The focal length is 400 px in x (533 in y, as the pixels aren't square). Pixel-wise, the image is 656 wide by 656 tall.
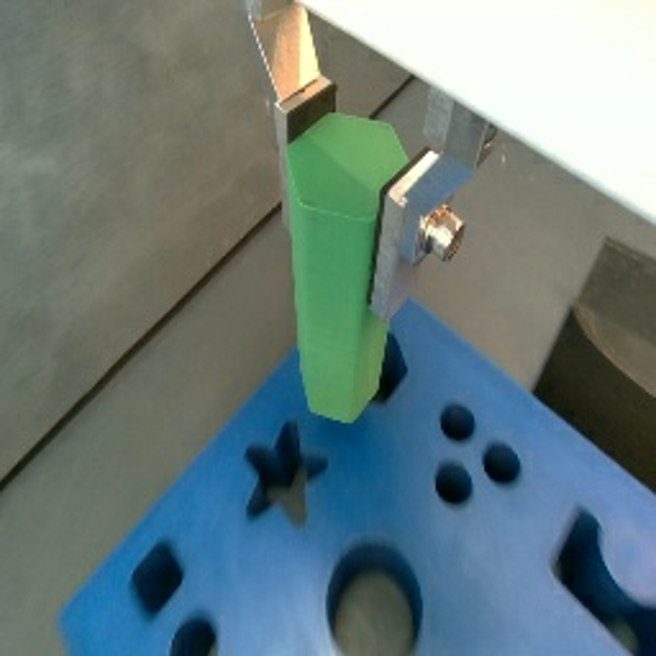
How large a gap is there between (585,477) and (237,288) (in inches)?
10.30

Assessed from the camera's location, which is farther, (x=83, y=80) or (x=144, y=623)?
(x=83, y=80)

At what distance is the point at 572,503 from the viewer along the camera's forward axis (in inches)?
7.34

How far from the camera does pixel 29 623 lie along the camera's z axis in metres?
0.23

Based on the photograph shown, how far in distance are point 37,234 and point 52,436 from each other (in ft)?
0.36

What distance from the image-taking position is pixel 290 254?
13.91 inches

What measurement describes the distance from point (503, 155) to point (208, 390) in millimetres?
321

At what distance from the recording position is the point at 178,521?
0.665ft

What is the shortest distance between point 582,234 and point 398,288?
0.924 feet

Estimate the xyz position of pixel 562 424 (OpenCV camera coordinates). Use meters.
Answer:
(0.125, 0.036, 0.205)

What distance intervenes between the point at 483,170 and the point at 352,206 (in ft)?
1.02

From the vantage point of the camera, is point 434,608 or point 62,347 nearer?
point 434,608

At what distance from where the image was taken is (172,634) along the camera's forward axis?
0.586 ft

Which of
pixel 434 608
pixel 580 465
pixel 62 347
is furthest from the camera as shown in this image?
pixel 62 347

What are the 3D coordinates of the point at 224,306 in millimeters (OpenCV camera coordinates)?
(-80, -15, 334)

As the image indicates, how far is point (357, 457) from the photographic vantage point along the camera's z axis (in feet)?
0.69

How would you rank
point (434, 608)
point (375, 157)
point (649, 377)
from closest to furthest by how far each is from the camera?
point (375, 157) < point (434, 608) < point (649, 377)

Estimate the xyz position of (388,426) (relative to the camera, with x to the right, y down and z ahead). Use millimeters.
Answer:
(36, 38, 215)

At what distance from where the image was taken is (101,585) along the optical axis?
0.19m

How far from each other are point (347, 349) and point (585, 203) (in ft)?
1.00

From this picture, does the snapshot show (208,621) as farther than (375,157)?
Yes

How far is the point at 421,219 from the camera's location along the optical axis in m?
0.11

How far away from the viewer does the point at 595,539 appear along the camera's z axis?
0.600ft
